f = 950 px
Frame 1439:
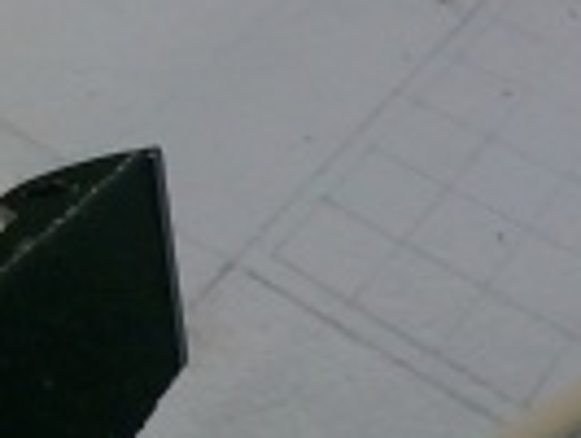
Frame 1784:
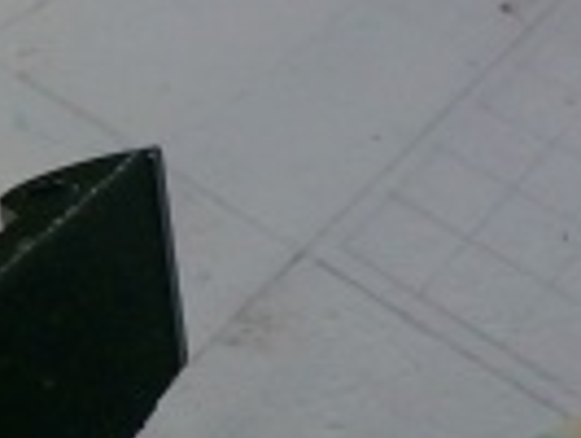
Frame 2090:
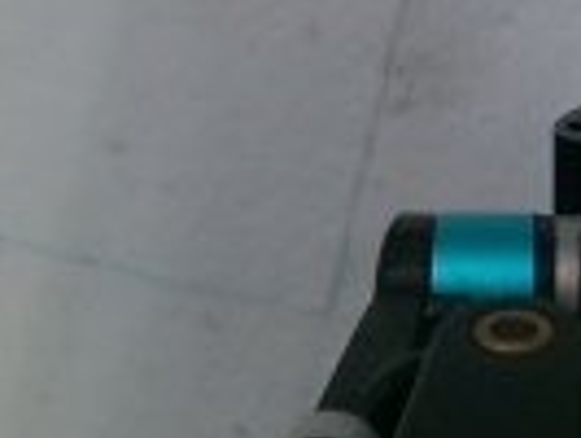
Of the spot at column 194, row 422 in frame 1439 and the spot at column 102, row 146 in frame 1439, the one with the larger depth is the spot at column 102, row 146 in frame 1439.
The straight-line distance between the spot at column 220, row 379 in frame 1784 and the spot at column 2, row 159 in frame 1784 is 92 millimetres.
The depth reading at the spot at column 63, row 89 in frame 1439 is 280 millimetres.
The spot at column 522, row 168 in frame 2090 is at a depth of 153 millimetres.
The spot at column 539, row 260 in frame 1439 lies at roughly 222 millimetres from the camera.
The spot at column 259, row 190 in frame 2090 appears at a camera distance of 166 millimetres.
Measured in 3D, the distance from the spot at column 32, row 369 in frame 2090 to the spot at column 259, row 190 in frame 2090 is 48 millimetres.
